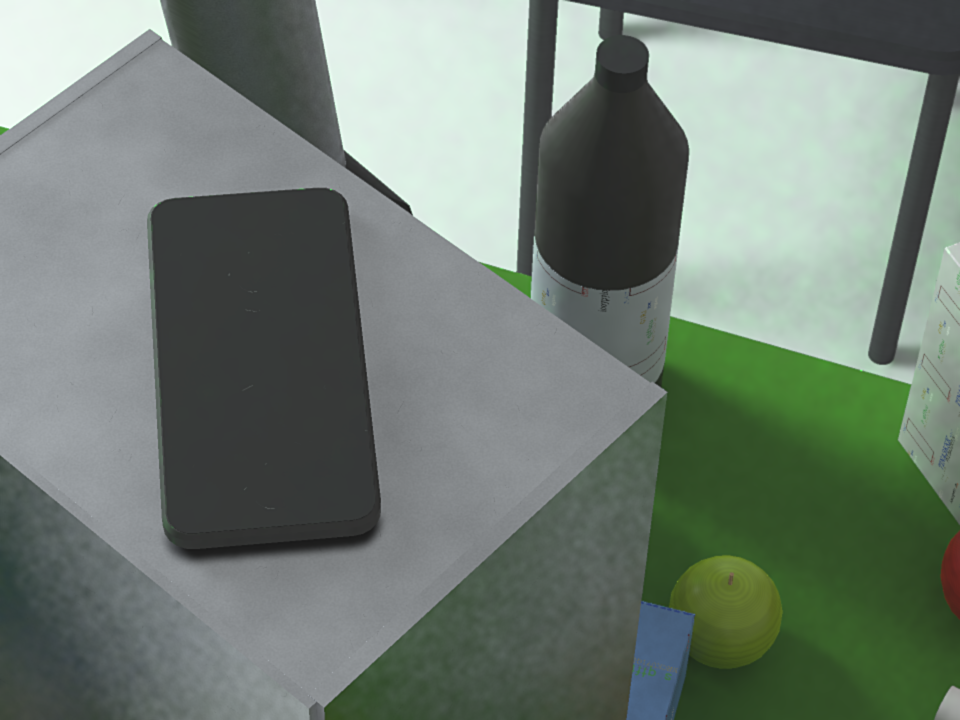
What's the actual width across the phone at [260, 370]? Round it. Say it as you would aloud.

seven centimetres

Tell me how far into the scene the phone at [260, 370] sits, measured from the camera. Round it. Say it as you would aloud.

ninety-five centimetres

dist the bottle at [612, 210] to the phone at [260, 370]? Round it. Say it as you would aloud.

sixty-one centimetres

